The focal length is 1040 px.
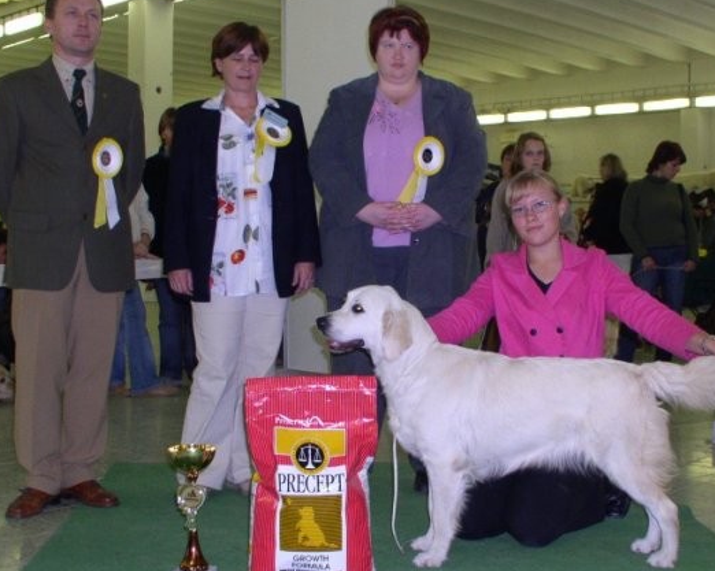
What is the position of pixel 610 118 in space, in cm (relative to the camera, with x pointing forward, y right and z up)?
(1976, 483, 319)

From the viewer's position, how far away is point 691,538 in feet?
10.8

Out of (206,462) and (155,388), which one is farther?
(155,388)

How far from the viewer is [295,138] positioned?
370 cm

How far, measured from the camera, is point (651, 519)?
308cm

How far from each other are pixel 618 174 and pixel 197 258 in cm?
546

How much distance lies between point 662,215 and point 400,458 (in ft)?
11.1

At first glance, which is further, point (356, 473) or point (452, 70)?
point (452, 70)

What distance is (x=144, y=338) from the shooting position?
621cm

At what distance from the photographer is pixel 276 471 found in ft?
8.96

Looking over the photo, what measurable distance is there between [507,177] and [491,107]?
47.0 ft

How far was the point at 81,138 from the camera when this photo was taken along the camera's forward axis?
3563 millimetres

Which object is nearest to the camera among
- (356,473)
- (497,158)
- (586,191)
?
(356,473)

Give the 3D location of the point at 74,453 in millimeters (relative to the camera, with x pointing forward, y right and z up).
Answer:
(3699, -1005, -598)

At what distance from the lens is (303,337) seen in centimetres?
651

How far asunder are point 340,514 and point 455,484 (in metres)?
0.38

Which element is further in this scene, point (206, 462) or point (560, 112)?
point (560, 112)

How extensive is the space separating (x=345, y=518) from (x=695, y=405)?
39.8 inches

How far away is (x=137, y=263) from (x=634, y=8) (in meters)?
9.31

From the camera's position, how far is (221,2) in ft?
43.9

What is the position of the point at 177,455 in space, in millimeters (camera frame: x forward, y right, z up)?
(2900, -502, -473)

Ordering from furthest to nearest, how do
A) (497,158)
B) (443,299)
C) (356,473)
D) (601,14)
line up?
(497,158)
(601,14)
(443,299)
(356,473)

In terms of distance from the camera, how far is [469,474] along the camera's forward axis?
2.96 m
